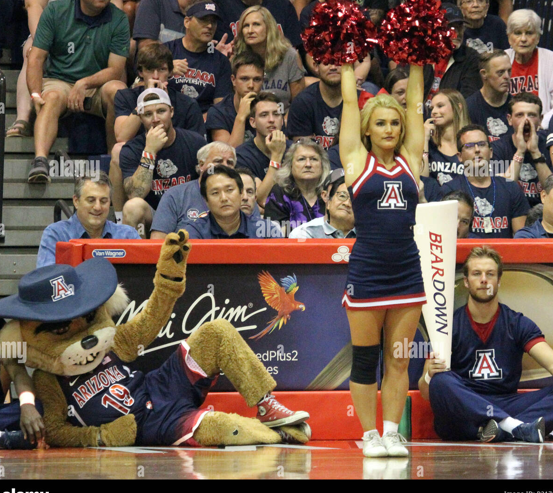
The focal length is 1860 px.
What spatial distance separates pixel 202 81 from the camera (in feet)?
56.4

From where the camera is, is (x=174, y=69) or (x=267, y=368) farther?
(x=174, y=69)

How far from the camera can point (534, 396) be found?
11.0 meters

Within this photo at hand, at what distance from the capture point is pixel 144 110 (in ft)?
49.4

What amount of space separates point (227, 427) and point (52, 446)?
102cm

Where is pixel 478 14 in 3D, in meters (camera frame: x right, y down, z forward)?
(2.05, -2.35, 18.84)

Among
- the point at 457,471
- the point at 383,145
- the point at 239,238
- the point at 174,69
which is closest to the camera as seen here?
the point at 457,471

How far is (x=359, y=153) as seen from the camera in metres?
10.0

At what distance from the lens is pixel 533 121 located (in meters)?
15.9

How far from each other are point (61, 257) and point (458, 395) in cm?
266

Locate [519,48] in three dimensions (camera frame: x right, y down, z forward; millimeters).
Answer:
(2319, -1886, 17687)

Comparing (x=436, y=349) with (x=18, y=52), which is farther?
(x=18, y=52)

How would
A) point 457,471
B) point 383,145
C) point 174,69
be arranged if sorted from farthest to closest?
point 174,69
point 383,145
point 457,471

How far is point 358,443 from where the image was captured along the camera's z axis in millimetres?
11050

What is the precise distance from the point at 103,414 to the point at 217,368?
76cm

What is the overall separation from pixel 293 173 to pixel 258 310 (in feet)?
10.7

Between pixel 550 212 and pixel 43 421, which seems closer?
pixel 43 421

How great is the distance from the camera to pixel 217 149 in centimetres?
1422

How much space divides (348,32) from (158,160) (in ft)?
17.2

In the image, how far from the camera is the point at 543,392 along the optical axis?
36.2ft

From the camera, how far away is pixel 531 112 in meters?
15.9

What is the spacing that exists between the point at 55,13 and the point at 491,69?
4.00 metres

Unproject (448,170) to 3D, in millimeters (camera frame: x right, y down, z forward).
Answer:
(1449, -643, 15631)
